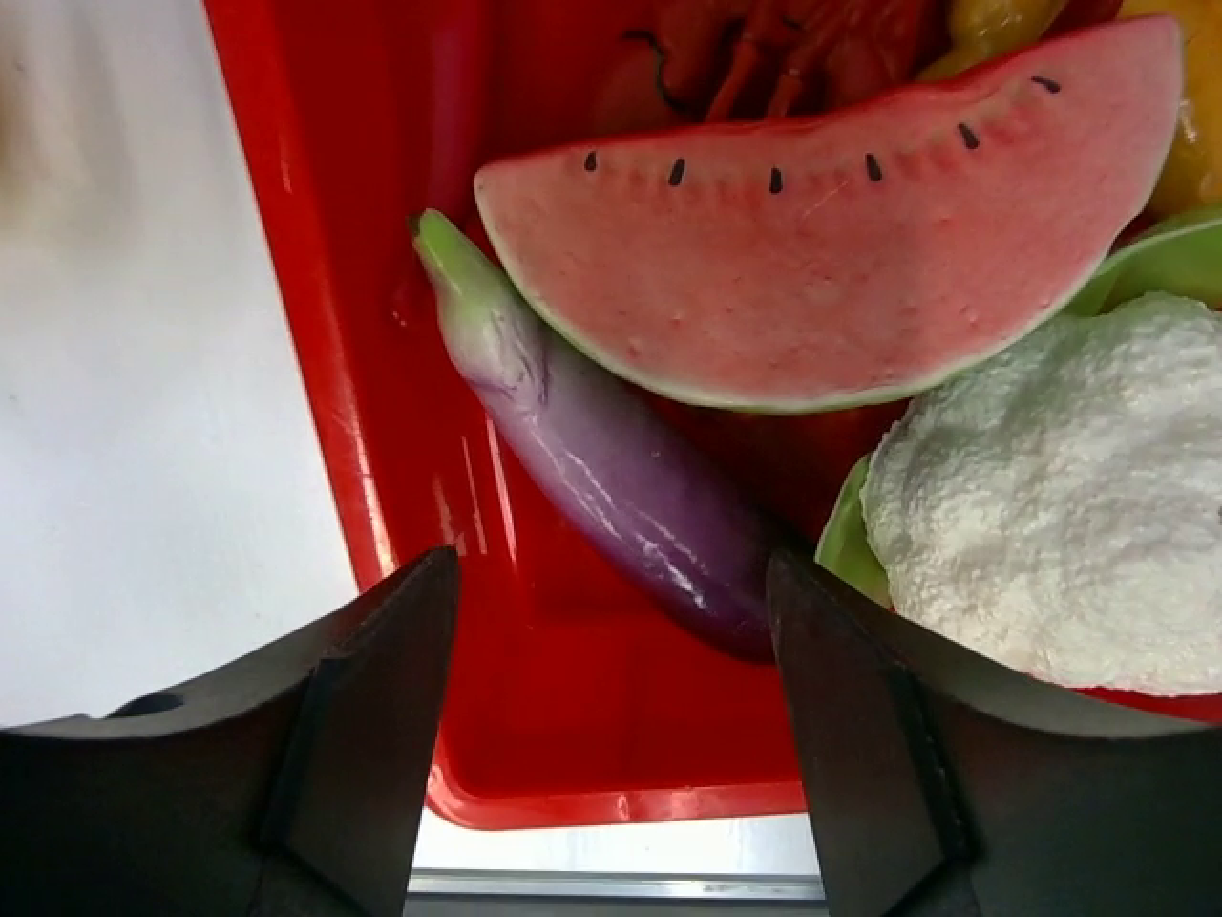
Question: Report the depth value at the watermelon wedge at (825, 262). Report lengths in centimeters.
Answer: 15.6

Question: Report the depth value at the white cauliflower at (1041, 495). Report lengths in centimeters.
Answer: 17.0

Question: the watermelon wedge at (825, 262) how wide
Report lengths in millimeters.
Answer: 61

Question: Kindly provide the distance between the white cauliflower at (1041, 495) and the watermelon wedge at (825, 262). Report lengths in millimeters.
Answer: 74

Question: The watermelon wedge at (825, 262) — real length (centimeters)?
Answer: 13.1

